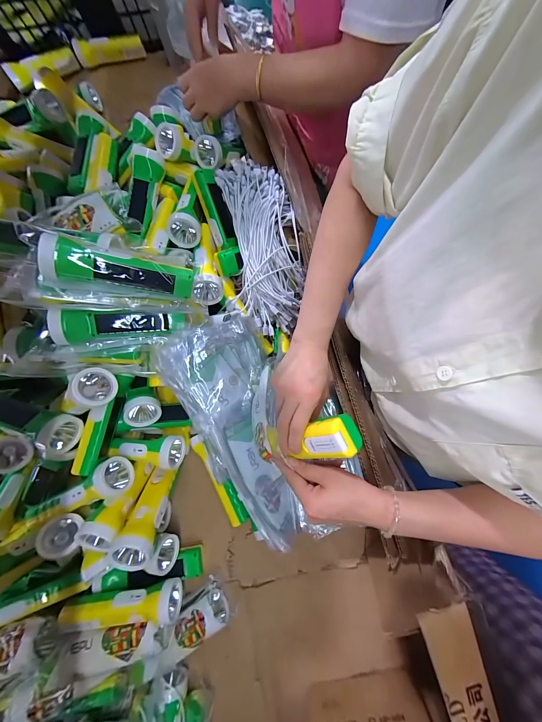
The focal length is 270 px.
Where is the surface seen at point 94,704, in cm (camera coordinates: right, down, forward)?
(-26.9, 52.9, 44.8)

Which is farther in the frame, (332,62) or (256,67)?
(256,67)

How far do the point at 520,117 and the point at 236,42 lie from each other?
0.704 metres

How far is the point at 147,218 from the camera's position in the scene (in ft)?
1.564

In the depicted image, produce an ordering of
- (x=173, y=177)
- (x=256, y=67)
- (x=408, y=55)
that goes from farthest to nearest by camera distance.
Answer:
(x=173, y=177) > (x=256, y=67) > (x=408, y=55)

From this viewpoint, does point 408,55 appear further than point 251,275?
No

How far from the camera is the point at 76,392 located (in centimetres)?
35.9

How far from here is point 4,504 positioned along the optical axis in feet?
1.439

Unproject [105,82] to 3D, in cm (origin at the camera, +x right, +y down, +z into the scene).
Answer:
(-41.8, -71.4, 69.4)

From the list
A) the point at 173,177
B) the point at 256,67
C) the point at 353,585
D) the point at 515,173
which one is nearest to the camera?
the point at 515,173

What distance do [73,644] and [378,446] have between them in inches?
20.81

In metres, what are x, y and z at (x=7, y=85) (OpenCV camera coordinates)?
(-0.591, -0.626, 0.630)

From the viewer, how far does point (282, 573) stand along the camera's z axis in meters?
0.481

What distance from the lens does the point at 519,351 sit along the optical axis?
0.531 ft

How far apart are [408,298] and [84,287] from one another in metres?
0.382

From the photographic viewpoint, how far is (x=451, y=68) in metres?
0.163

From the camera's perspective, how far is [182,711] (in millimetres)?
437

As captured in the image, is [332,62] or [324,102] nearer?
[332,62]

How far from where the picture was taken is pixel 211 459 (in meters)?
0.464

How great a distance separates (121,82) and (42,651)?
46.18 inches

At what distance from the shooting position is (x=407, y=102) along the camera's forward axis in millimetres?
199

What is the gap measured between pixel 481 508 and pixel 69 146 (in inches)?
34.88

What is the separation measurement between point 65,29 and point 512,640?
1.495 metres
